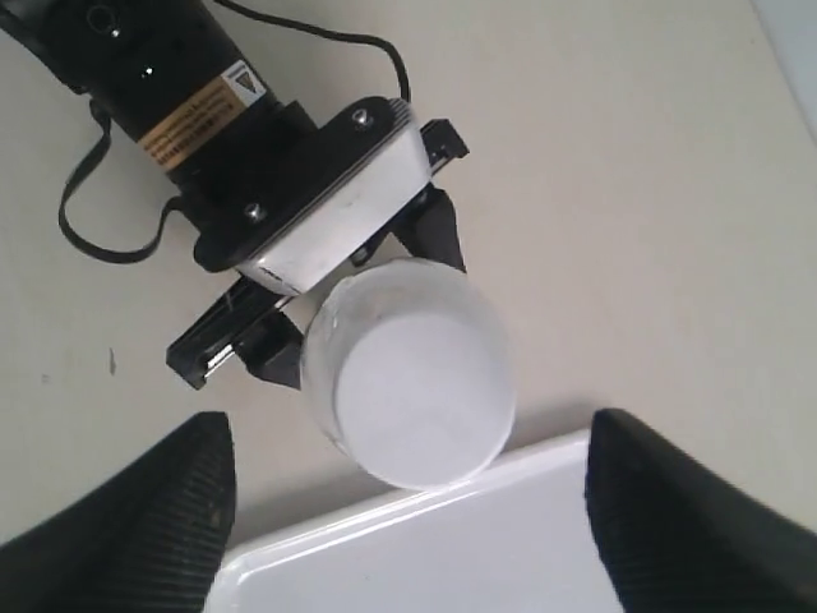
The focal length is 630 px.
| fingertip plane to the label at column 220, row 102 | 15cm. |
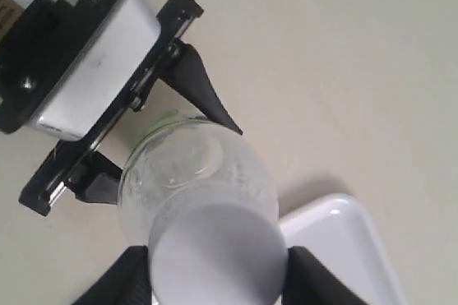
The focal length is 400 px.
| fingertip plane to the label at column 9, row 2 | 13cm. |
